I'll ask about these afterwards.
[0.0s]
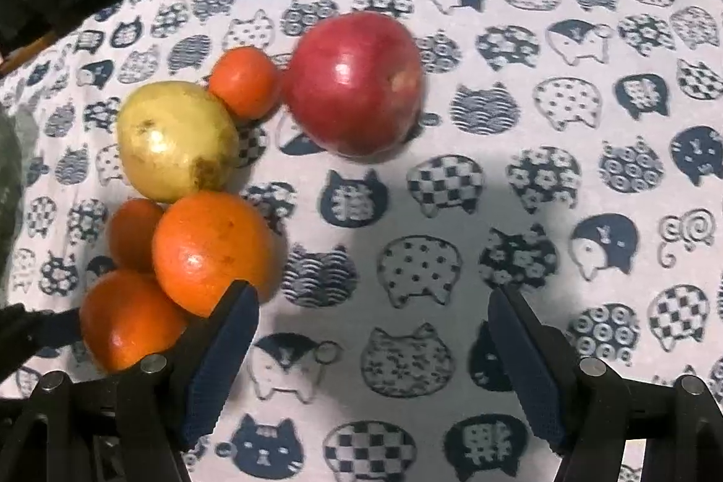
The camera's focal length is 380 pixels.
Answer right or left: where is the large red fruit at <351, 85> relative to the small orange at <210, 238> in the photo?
right
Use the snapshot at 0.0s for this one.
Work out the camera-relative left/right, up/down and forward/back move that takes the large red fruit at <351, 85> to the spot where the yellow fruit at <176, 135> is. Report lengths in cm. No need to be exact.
left: 9 / down: 2 / forward: 1
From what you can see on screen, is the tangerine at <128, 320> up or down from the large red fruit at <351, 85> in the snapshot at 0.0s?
down
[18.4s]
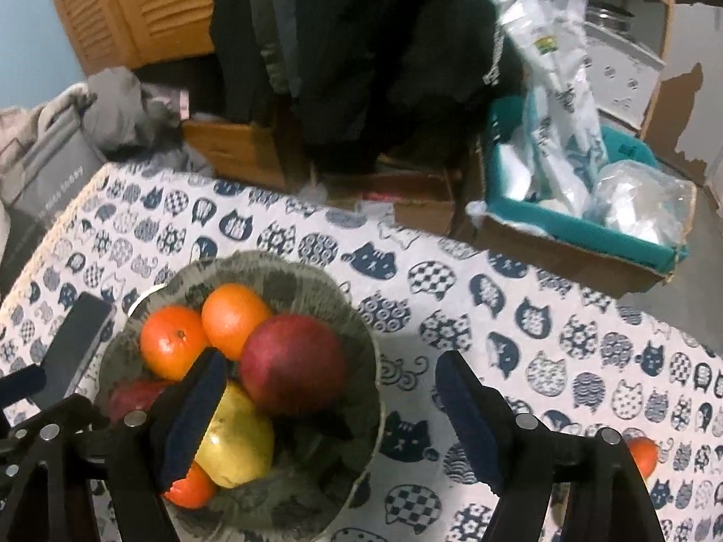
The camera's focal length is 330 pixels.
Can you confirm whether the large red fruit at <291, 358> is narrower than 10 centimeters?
yes
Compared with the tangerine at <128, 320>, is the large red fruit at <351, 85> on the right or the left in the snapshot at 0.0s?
right
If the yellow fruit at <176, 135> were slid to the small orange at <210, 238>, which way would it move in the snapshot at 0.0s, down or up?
down
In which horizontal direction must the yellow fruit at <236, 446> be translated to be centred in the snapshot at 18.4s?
right
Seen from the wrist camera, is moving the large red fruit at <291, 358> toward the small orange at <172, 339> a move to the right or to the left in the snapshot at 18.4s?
left
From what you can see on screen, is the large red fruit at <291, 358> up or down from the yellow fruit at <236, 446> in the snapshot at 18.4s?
up
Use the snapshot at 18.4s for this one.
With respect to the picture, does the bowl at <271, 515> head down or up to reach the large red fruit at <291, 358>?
up
